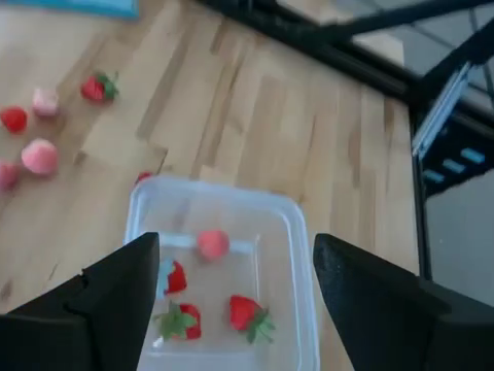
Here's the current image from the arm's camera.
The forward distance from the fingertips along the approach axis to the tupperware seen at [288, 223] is 208 mm.
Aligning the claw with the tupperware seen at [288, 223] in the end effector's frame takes 71 mm right and 92 mm down.
